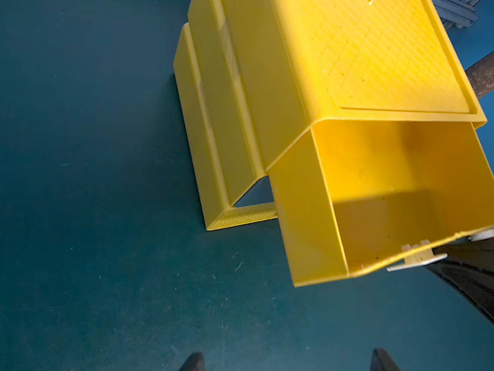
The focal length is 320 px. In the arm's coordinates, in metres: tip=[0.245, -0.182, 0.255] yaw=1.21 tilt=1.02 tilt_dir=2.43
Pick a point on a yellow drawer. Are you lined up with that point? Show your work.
Yellow drawer: at (392, 203)
Going straight down, the gripper lands at: (155, 342)
Error right in the image ~ 0.163 m
Error up in the image ~ 0.103 m
Image right, in the arm's axes = (cos(yaw), sin(yaw)) = (cos(1.21), sin(1.21)) = (0.353, 0.936)
Image up, in the arm's axes = (-sin(yaw), cos(yaw)) = (-0.936, 0.353)
Move = error right * image right + error up * image up = 0.163 * (0.353, 0.936) + 0.103 * (-0.936, 0.353) = (-0.039, 0.189) m
New position = tip + move = (0.245, -0.182) + (-0.039, 0.189) = (0.206, 0.007) m
Distance to move = sqrt((-0.039)**2 + 0.189**2) = 0.193 m
Lined up (within 0.02 m)? 0.193 >= 0.02, so no
